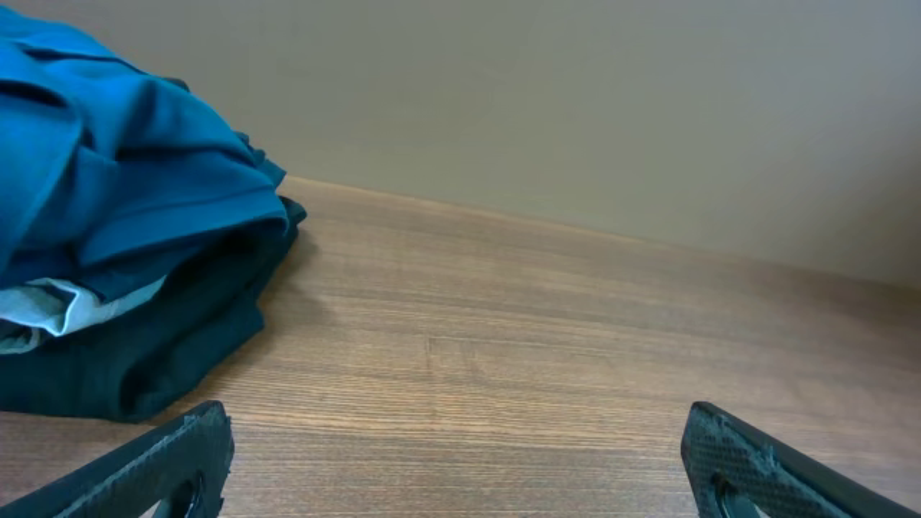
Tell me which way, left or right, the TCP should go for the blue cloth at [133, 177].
left
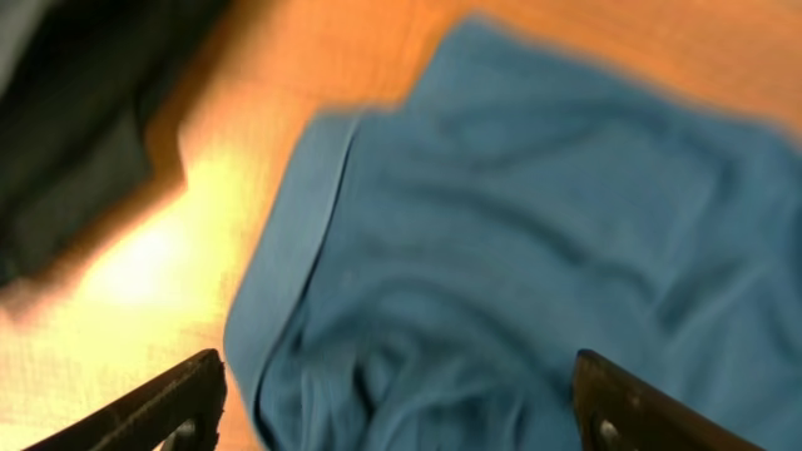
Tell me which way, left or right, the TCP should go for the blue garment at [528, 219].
right
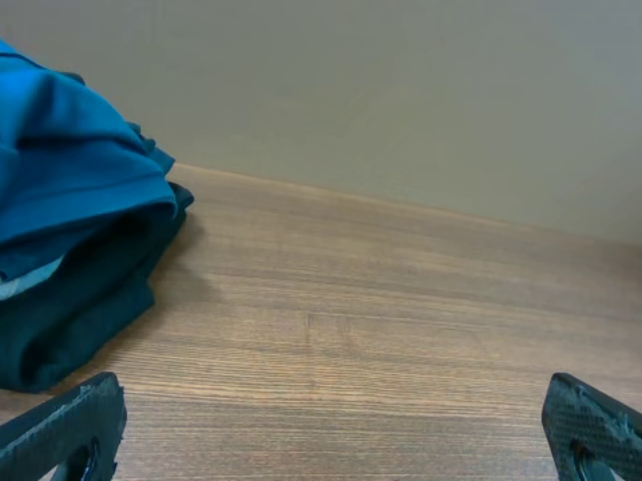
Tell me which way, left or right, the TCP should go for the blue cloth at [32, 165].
left
